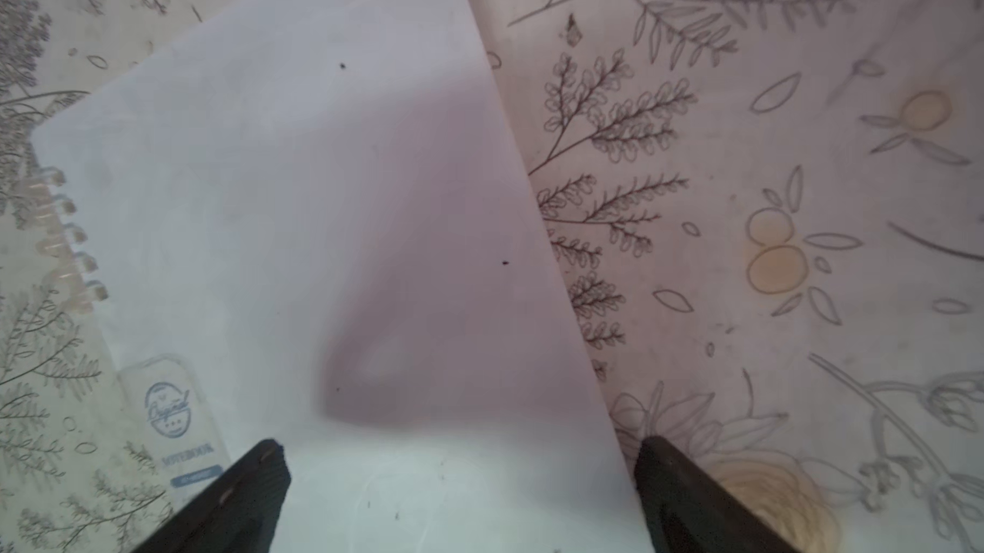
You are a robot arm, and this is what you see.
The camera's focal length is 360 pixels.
(1) Along the camera's axes, how far is it from the white notebook located at <283, 189> to the light coil located at <68, 236> in each of left/right, up/down and forward/back?
Solution: 9.0 cm to the left / 1.2 cm down / 2.2 cm forward
(2) Gripper needs to line up with the label. Right or left?
Solution: Left
(3) To get the label to the white notebook, which way does it have to go in the frame: down or up?
Solution: Up
